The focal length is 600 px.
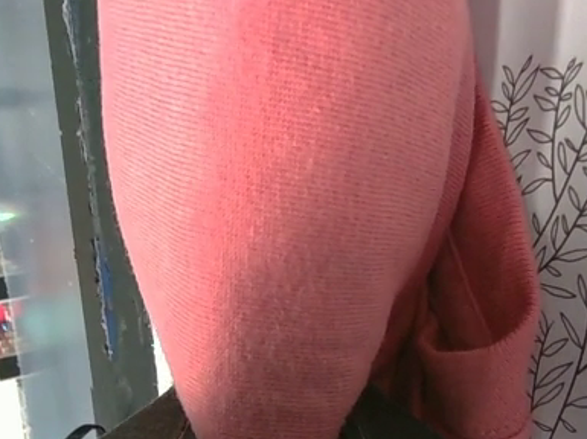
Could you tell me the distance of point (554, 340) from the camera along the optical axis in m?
0.110

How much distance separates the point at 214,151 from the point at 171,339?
0.099 feet

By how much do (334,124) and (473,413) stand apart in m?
0.063

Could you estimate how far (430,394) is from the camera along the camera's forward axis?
11.2cm

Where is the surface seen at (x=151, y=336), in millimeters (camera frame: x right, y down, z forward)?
(-73, 60, 301)

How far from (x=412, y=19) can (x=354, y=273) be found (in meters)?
0.034

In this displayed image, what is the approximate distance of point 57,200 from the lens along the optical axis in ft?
1.395

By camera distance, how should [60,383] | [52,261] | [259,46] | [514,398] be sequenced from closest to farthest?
[259,46] < [514,398] < [52,261] < [60,383]

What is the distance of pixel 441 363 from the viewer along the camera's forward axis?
0.108m

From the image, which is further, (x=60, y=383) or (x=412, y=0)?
(x=60, y=383)

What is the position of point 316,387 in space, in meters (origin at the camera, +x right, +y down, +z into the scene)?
(0.003, 0.025, 0.087)

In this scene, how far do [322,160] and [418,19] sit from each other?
0.88 inches

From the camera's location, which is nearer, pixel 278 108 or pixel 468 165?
pixel 278 108

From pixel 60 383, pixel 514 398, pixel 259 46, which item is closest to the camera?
pixel 259 46

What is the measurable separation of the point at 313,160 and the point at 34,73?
1.311 ft

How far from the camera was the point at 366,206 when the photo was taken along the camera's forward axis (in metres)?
0.081

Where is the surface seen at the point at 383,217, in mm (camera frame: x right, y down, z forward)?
(12, 0, 83)

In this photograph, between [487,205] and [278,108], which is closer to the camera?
[278,108]

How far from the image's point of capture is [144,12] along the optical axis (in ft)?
0.275

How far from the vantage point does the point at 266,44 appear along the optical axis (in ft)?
0.247

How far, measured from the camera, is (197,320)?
0.085 m

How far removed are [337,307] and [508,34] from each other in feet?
0.204

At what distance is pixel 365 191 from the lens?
81 millimetres
